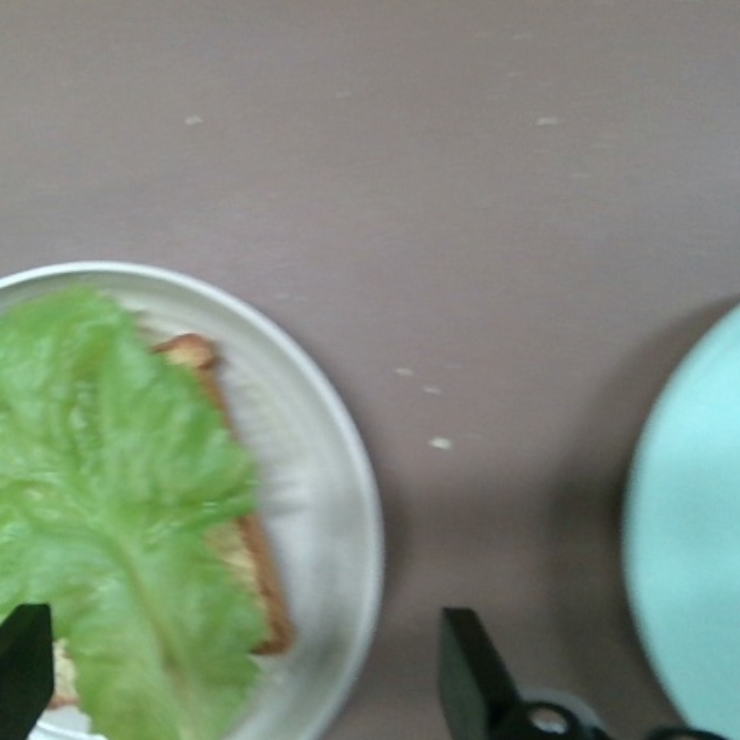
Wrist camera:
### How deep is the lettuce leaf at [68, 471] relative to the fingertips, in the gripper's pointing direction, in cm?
6.6 centimeters

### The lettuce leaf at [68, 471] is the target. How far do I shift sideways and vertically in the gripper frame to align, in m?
0.066 meters to the left and 0.022 meters up

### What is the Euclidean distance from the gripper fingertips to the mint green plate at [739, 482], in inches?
7.3 inches

